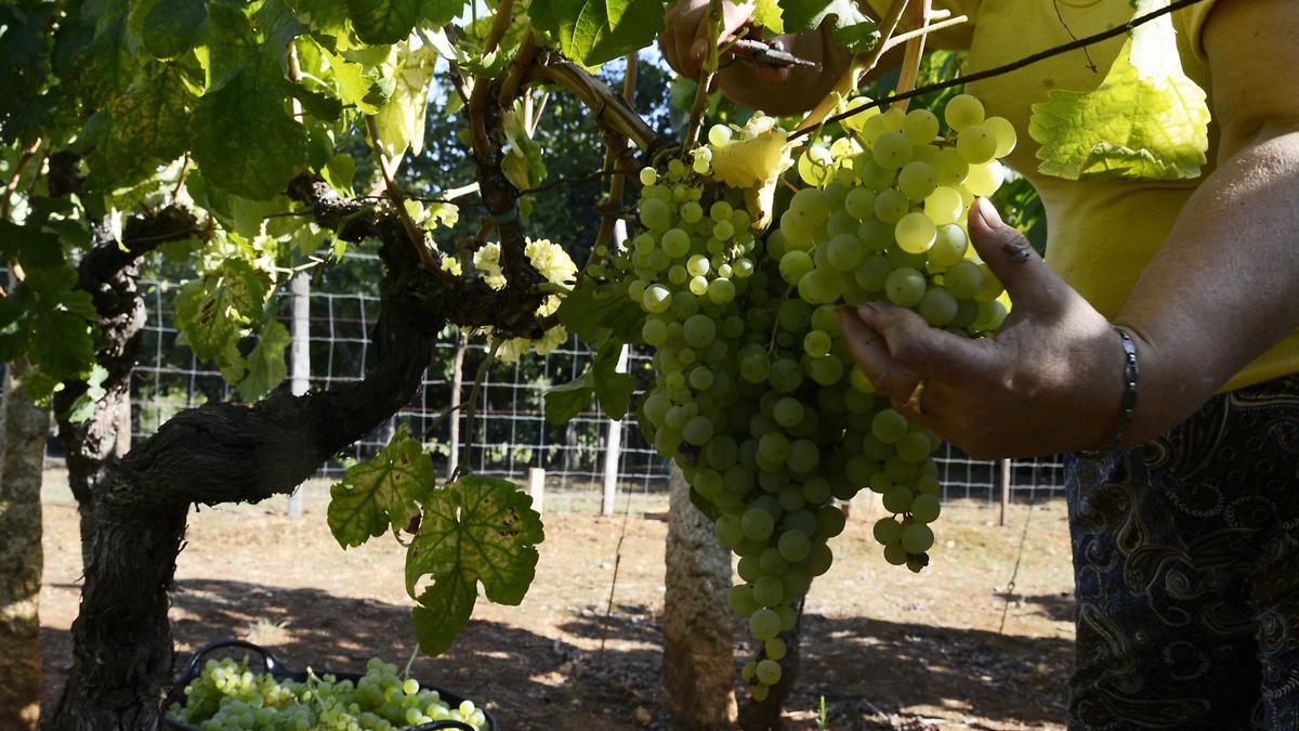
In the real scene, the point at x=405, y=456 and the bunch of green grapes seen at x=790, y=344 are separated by 35 centimeters, point to point.
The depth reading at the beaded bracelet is 96 centimeters.
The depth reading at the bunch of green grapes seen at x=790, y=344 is 103 centimeters.
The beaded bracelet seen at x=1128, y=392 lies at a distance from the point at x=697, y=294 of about 25 centimeters.
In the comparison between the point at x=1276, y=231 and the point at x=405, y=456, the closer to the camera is the point at x=1276, y=231.
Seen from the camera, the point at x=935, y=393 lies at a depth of 96 centimeters.
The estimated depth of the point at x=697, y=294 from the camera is 104 centimeters.
